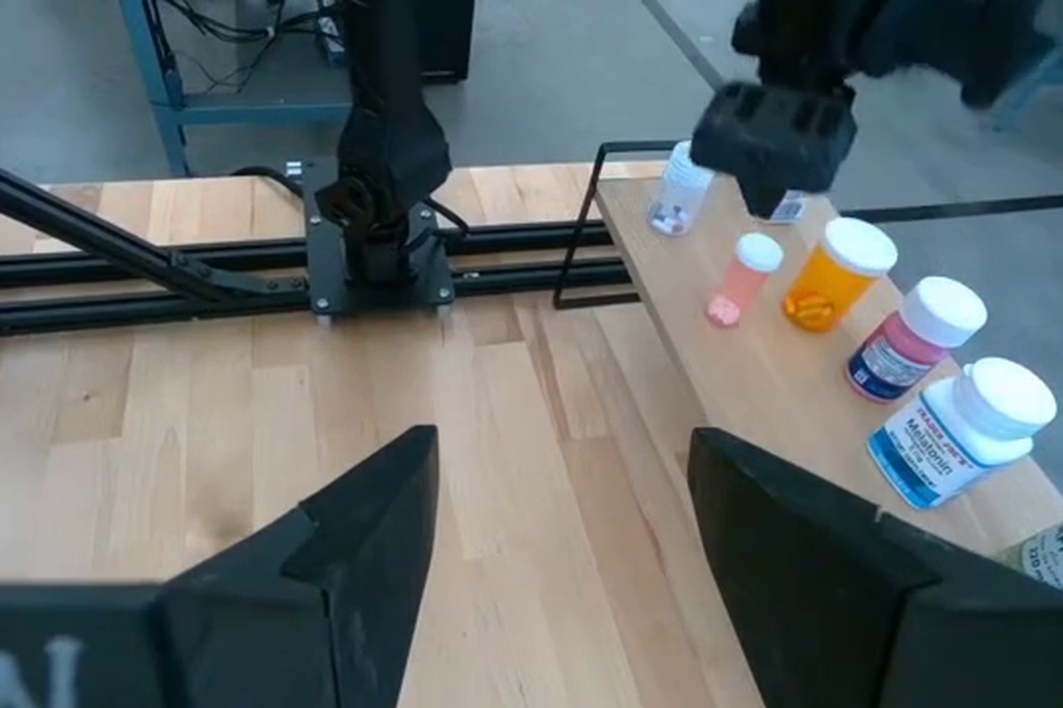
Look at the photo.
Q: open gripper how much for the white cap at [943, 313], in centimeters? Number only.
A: 3.8
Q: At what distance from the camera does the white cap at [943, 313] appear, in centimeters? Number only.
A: 35.1
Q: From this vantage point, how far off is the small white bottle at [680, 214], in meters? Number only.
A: 0.465
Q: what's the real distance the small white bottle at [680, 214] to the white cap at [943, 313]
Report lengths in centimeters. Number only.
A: 18.0
